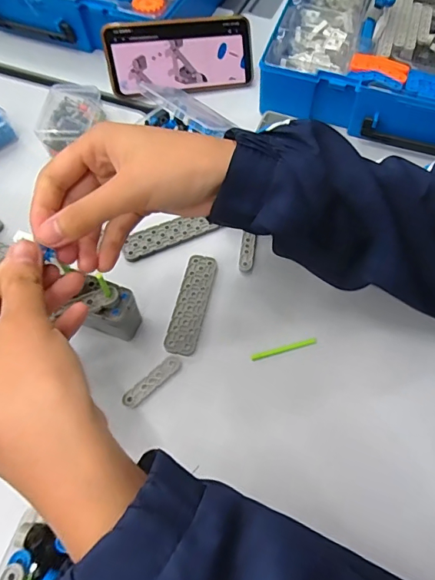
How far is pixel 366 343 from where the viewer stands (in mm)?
363

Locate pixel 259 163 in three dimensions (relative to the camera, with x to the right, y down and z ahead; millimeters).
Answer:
(27, -79, 258)

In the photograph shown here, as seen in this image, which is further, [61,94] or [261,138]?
[61,94]

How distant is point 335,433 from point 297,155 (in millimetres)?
210

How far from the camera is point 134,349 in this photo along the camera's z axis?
0.37m

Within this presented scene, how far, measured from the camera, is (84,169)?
0.28 metres

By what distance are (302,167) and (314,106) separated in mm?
229

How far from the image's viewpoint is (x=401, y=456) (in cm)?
32.8

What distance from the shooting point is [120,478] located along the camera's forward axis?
0.20 m

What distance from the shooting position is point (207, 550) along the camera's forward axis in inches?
7.77

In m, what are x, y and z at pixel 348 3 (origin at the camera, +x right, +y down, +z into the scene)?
(0.169, -0.372, 0.503)

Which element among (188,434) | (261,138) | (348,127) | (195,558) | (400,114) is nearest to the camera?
(195,558)

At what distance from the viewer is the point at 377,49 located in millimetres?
438

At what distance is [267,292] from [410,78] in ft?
0.88

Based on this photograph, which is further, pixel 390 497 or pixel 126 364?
pixel 126 364

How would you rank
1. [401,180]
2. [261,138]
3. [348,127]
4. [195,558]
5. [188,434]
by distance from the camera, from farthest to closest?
1. [348,127]
2. [188,434]
3. [401,180]
4. [261,138]
5. [195,558]

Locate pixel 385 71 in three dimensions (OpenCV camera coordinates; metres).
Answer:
(0.176, -0.229, 0.412)

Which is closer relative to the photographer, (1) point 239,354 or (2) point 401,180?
(2) point 401,180

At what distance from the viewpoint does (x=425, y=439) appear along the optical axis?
0.33m

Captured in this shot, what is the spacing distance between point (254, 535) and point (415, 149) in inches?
15.71

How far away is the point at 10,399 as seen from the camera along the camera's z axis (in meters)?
0.20

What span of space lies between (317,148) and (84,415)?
0.629 ft

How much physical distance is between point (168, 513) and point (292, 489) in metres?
0.15
